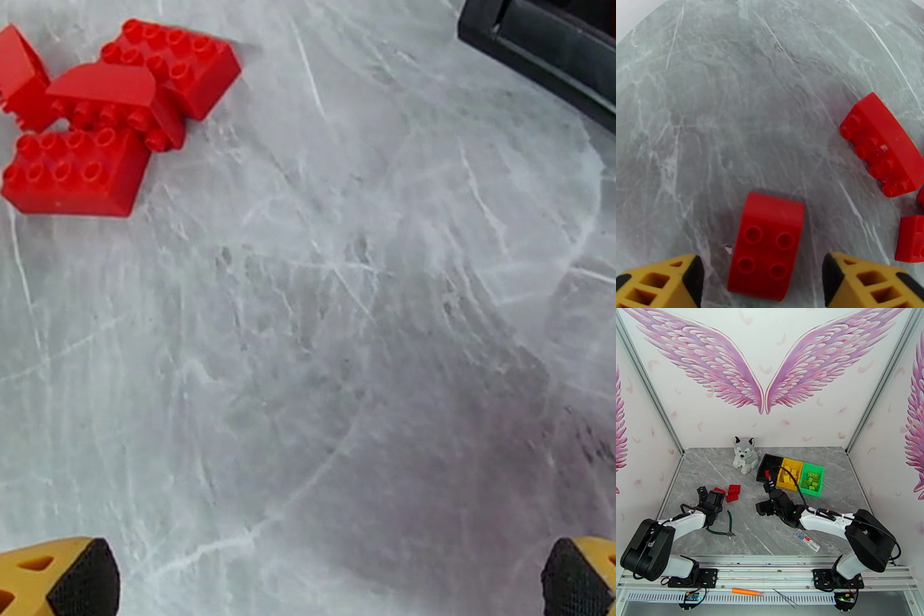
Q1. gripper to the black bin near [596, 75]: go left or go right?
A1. right

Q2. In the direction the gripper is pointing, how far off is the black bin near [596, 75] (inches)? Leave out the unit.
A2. 5.1

